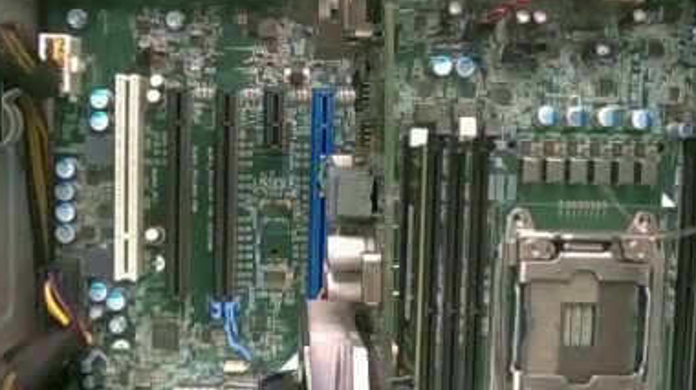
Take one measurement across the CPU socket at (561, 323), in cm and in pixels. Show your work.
Real size ≈ 7.5 cm
Endpoints: (497, 322), (661, 327)
Size in the image = √((661 - 497)² + (327 - 322)²) = 164 px
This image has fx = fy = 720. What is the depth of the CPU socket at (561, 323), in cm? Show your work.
Depth = focal length · real size / size in the image = 720 · 7.5 / 164 = 32.9 cm
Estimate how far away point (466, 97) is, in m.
0.313
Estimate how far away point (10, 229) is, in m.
0.284
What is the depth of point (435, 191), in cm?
31.2
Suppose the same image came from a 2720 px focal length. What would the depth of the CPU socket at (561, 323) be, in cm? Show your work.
Depth = focal length · real size / size in the image = 2720 · 7.5 / 164 = 124.4 cm
